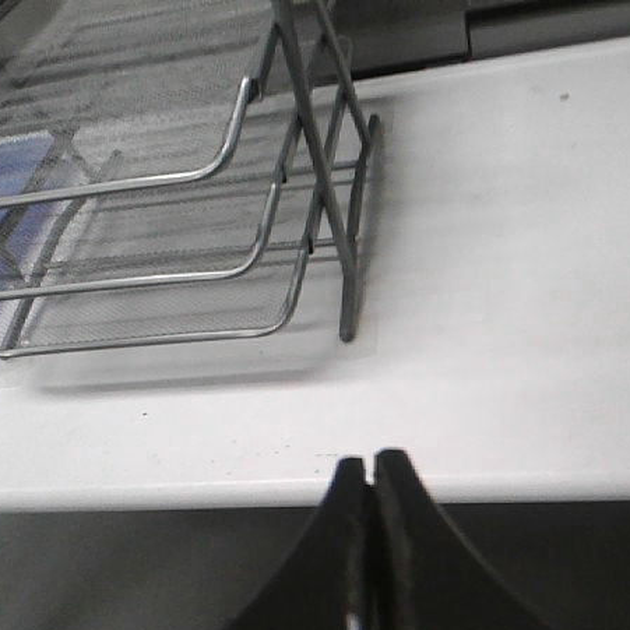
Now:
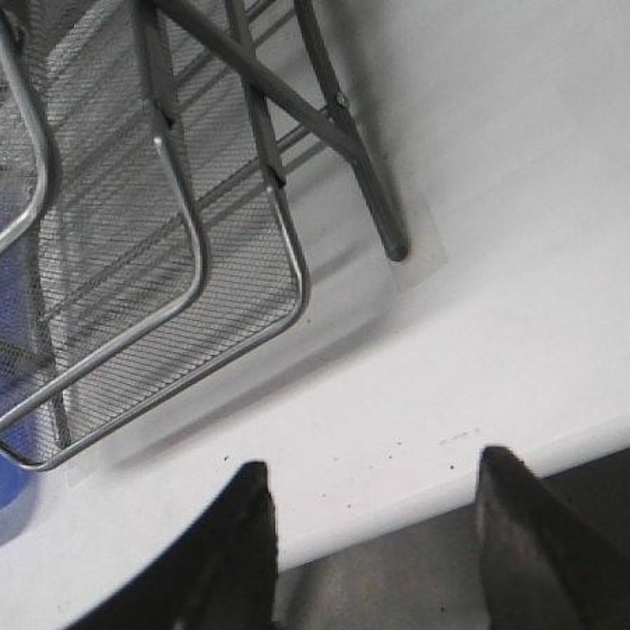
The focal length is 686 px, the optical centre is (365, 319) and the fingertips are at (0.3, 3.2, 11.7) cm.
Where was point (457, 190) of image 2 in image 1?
[400, 320]
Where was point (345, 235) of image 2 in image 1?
[315, 314]
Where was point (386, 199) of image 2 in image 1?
[354, 304]
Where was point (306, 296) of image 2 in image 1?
[285, 323]
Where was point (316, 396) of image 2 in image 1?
[242, 398]
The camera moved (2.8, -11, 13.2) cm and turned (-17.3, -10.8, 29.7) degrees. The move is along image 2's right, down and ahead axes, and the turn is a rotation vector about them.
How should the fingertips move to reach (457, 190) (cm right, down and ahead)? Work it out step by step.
Match in image 1: (400, 320)
Lens distortion: small
Without the rotation = (400, 320) rotated by (17.3, 10.8, -29.7) degrees = (472, 58)
Shift in y = 58 - 190 = -132 px
Pixels from centre = 58 - 319 = -261 px
Depth = (focal length * move down - pixels from centre * move ahead) / shift = (686 * (-11) - (-261) * 13.2) / (-132) = (-7546 - (-3445.2)) / (-132) = -4100.8 / (-132) = 31.1 cm
Right of the camera = (x - centre x) * depth / focal length = (457 - 365) * 31.1 / 686 = 4.2 cm
Down from the camera = (y - centre y) * depth / focal length = (190 - 319) * 31.1 / 686 = -5.8 cm
Offset = (right, down, depth) - fingertips = (4.2, -5.8, 31.1) - (0.3, 3.2, 11.7) = (3.9, -9.0, 19.4) cm
If I closed now, would that point be between the fingertips? no
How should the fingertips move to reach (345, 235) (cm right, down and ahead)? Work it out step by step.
Match in image 1: (315, 314)
Lens distortion: small
Without the rotation = (315, 314) rotated by (17.3, 10.8, -29.7) degrees = (390, 102)
Shift in y = 102 - 235 = -133 px
Pixels from centre = 102 - 319 = -217 px
Depth = (focal length * move down - pixels from centre * move ahead) / shift = (686 * (-11) - (-217) * 13.2) / (-133) = (-7546 - (-2864.4)) / (-133) = -4681.6 / (-133) = 35.2 cm
Right of the camera = (x - centre x) * depth / focal length = (345 - 365) * 35.2 / 686 = -1.0 cm
Down from the camera = (y - centre y) * depth / focal length = (235 - 319) * 35.2 / 686 = -4.3 cm
Offset = (right, down, depth) - fingertips = (-1.0, -4.3, 35.2) - (0.3, 3.2, 11.7) = (-1.3, -7.5, 23.5) cm
If I closed now, would that point be between the fingertips? no
